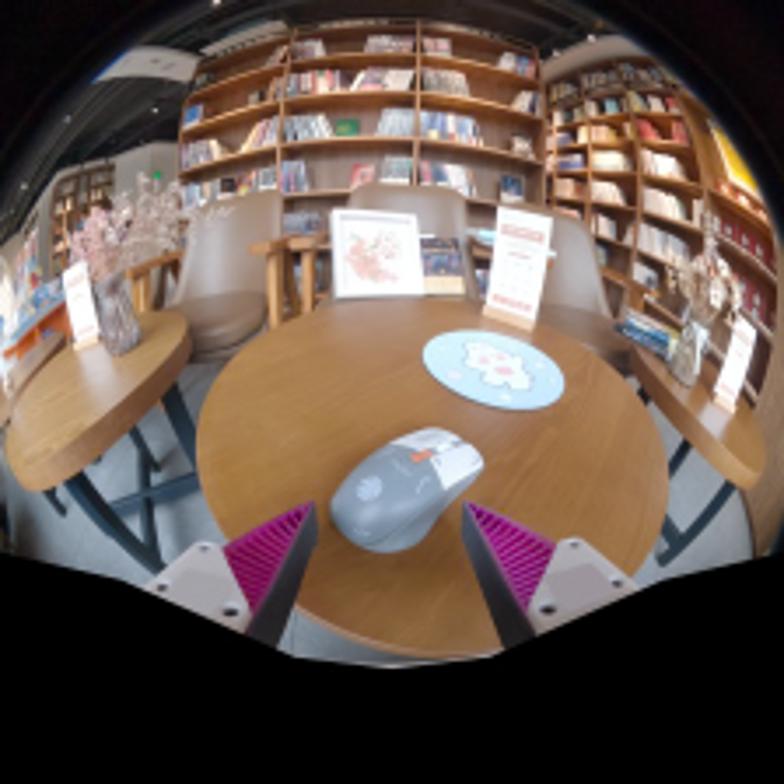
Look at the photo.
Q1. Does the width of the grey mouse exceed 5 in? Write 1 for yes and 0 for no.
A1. 0

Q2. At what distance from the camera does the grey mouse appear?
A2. 7.2 in

